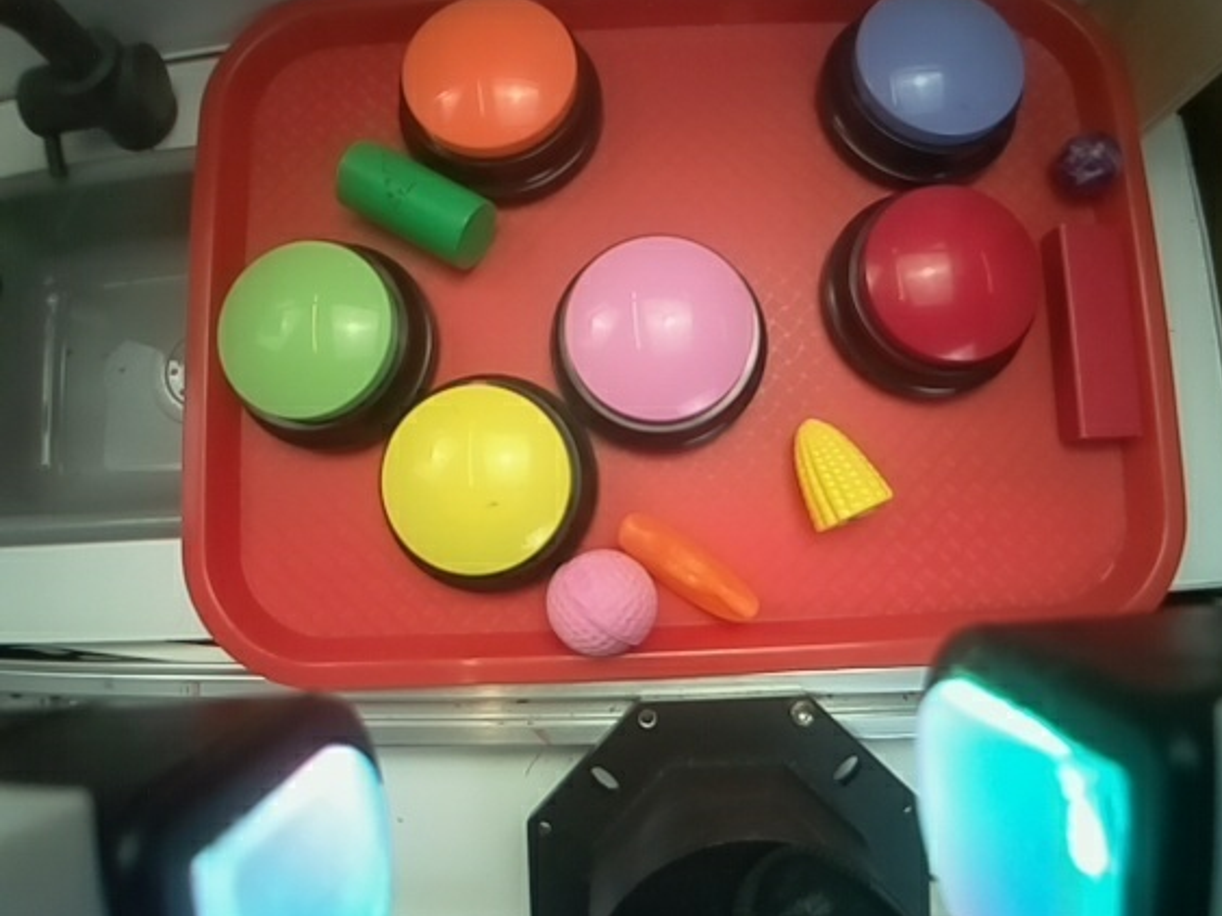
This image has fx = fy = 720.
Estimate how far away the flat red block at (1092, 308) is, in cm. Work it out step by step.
Physical size ≈ 9.0 cm
Edge pixels: (1085, 227), (1104, 441)
Size in pixels = √((1104 − 1085)² + (441 − 227)²) = 215 px
Distance from the camera = focal length × physical size ÷ size in pixels = 720 × 9.0 ÷ 215 = 30.1 cm
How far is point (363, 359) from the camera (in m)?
0.259
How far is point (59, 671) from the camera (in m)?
0.292
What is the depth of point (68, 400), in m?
0.302
